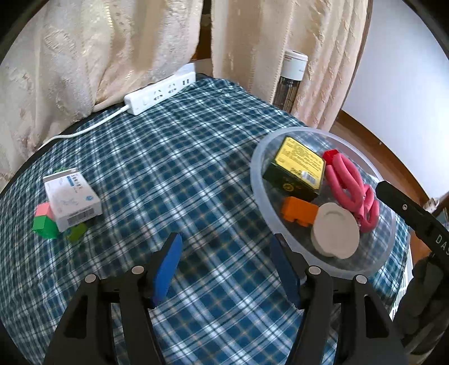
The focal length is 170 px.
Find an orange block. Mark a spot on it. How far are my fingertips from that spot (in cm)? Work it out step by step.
Where the fingertips would meet: at (224, 235), depth ≈ 13.1 cm
Orange block: at (299, 210), depth ≈ 15.6 cm
Ahead = object depth - fingertip depth = 15.6 - 13.1 = 2.5 cm
Right of the fingertips ≈ 7.2 cm
Down from the fingertips ≈ -1.5 cm
Straight-line distance = √(ahead² + right² + down²) = √(2.5² + 7.2² + (-1.5)²) = 7.8 cm
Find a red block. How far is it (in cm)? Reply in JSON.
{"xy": [329, 155], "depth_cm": 22.1}
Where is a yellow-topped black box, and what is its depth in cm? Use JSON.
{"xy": [297, 168], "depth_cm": 17.9}
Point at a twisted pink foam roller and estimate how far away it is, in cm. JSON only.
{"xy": [347, 185], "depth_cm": 17.5}
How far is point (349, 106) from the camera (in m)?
1.72
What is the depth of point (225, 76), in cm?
46.5
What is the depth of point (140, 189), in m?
0.19
